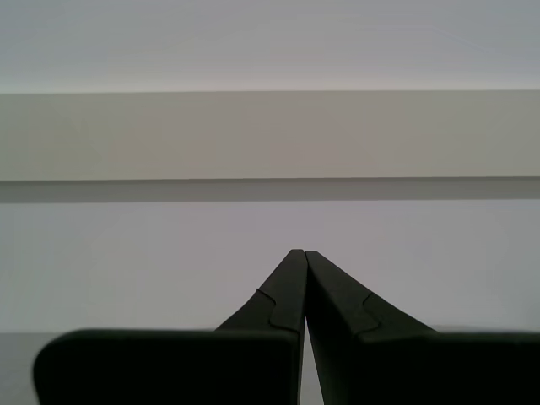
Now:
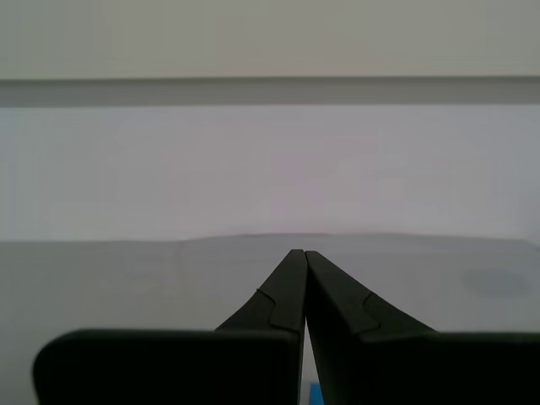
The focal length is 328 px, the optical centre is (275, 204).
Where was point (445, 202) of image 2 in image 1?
[444, 292]
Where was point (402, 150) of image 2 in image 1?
[398, 243]
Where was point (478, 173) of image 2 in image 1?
[474, 263]
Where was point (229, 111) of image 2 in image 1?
[231, 208]
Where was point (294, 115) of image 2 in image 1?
[292, 211]
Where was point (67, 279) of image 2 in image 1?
hidden
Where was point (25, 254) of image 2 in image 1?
[18, 347]
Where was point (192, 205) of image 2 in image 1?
[192, 296]
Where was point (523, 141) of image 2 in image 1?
[514, 233]
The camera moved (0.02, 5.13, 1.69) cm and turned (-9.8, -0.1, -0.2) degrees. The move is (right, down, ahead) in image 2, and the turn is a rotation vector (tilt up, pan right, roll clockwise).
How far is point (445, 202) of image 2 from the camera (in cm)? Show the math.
Same point in image 1: (444, 292)
Lens distortion: small
Corrected for the turn = (444, 292) rotated by (9.8, 0.1, 0.2) degrees = (439, 235)
Shift in y = 235 - 202 = 33 px
Pixels from centre = 235 - 204 = 31 px
Depth = (focal length * move down - pixels from centre * move ahead) / shift = (328 * 5.13 - 31 * 1.69) / 33 = (1682.64 - 52.39) / 33 = 1630.25 / 33 = 49.4 cm
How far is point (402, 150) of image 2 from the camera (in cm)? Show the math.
Same point in image 1: (398, 243)
Lens distortion: small
Corrected for the turn = (398, 243) rotated by (9.8, 0.1, 0.2) degrees = (398, 187)
Shift in y = 187 - 150 = 37 px
Pixels from centre = 187 - 204 = -17 px
Depth = (focal length * move down - pixels from centre * move ahead) / shift = (328 * 5.13 - (-17) * 1.69) / 37 = (1682.64 - (-28.73)) / 37 = 1711.37 / 37 = 46.3 cm
